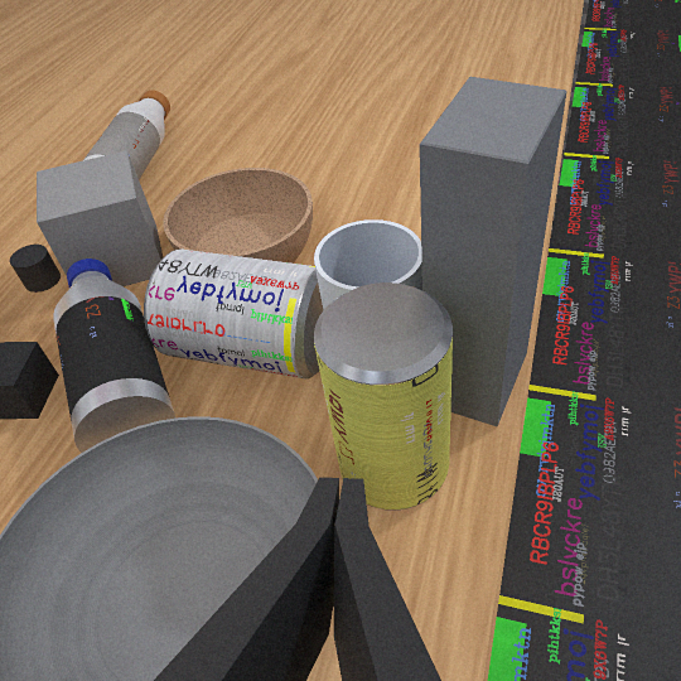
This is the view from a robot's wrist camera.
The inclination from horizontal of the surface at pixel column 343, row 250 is 90 degrees.
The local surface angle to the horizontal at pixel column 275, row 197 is 69 degrees.
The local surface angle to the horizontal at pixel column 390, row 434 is 90 degrees.
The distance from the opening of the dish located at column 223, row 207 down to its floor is 1.4 in.
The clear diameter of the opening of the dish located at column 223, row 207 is 4.4 in.
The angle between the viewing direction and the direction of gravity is 43 degrees.
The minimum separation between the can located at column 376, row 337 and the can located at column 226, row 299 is 1.7 in.
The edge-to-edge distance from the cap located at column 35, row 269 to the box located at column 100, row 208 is 0.5 in.
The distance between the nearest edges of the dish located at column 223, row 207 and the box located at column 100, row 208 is 0.4 in.
